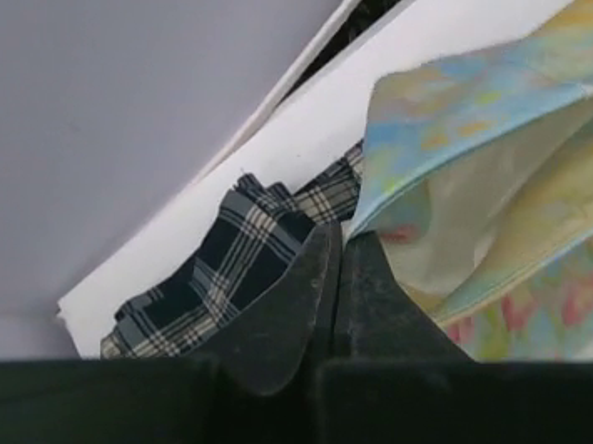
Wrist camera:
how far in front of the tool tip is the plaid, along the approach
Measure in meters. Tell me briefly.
Approximately 0.208 m.

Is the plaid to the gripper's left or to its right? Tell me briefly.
I'd say left.

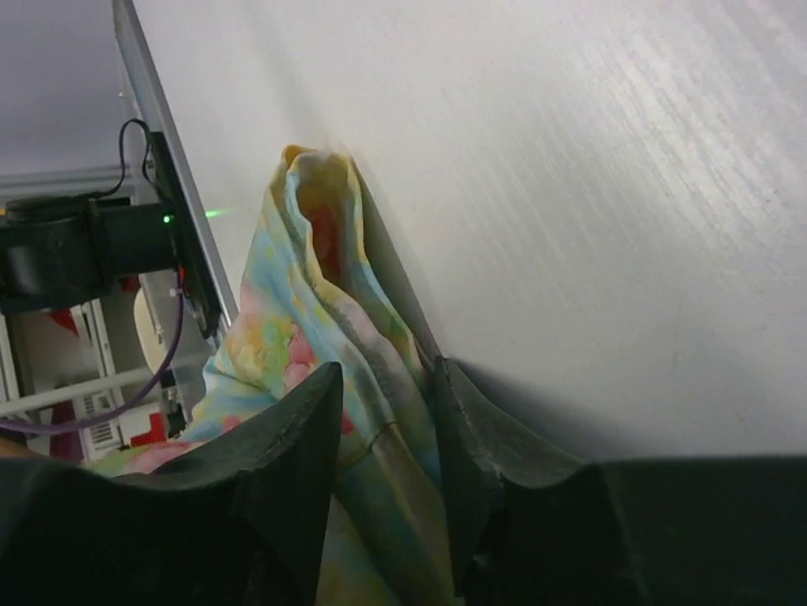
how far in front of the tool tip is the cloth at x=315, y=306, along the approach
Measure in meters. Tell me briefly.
Approximately 0.012 m.

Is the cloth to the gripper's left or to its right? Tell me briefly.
I'd say left.

